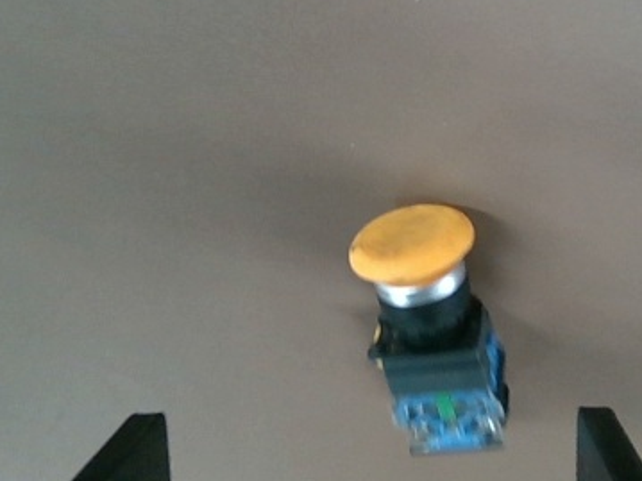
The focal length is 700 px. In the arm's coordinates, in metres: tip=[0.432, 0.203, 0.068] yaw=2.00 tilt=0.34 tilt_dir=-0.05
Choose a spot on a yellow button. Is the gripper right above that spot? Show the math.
Yellow button: pixel (412, 244)
Going straight down, the gripper lands at: (412, 305)
Error right in the image: about -0.001 m
Error up in the image: about 0.018 m
Image right, in the arm's axes = (cos(yaw), sin(yaw)) = (cos(2.00), sin(2.00)) = (-0.416, 0.909)
Image up, in the arm's axes = (-sin(yaw), cos(yaw)) = (-0.909, -0.416)
Move = error right * image right + error up * image up = -0.001 * (-0.416, 0.909) + 0.018 * (-0.909, -0.416) = (-0.016, -0.008) m
Target = tip + move = (0.432, 0.203) + (-0.016, -0.008) = (0.416, 0.195) m
Distance to move = sqrt((-0.016)^2 + (-0.008)^2) = 0.018 m
Lined up (within 0.02 m)? 0.018 < 0.02, so yes
